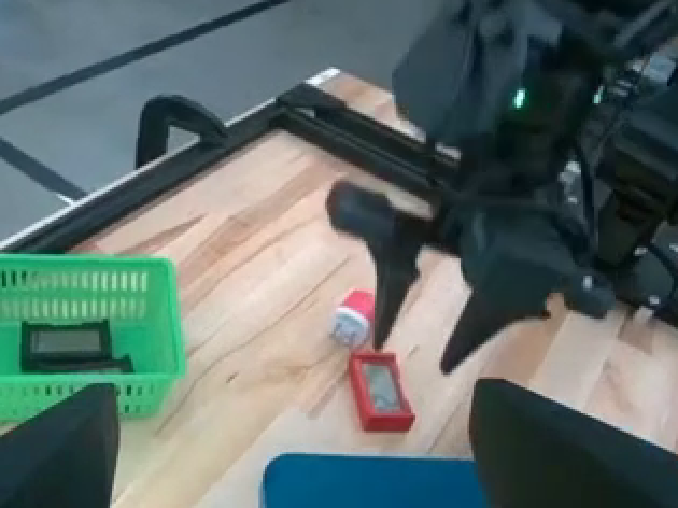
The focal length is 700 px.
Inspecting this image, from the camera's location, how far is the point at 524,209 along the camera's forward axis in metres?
0.41

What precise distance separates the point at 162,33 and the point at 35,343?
288.2 centimetres

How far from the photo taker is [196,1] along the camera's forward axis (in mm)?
3437

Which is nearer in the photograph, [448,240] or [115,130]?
[448,240]

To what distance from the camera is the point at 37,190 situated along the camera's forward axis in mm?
2015

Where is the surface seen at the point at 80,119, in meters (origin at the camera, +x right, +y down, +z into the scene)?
(-0.905, -0.474, 2.369)

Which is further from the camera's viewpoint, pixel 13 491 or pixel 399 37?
pixel 399 37

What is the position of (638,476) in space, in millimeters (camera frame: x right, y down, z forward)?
(30, 23, 75)

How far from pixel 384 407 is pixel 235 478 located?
125 millimetres

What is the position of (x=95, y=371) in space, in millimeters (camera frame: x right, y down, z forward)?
(-164, 79, 449)

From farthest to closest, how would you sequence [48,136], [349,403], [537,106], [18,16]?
[18,16], [48,136], [349,403], [537,106]

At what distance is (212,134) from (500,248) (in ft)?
1.33

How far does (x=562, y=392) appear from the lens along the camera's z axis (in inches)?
22.93

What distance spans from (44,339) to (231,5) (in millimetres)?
3311

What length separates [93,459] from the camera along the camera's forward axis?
8.6cm

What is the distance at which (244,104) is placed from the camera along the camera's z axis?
2716 mm

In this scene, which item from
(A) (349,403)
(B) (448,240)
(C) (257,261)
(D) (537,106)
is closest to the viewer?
(D) (537,106)

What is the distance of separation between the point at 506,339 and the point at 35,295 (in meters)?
0.39

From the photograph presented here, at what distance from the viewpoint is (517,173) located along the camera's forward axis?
0.40 meters

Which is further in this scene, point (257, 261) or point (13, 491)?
point (257, 261)

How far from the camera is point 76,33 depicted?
2.88m

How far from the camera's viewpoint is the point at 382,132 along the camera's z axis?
819mm

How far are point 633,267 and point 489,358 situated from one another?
0.20 meters
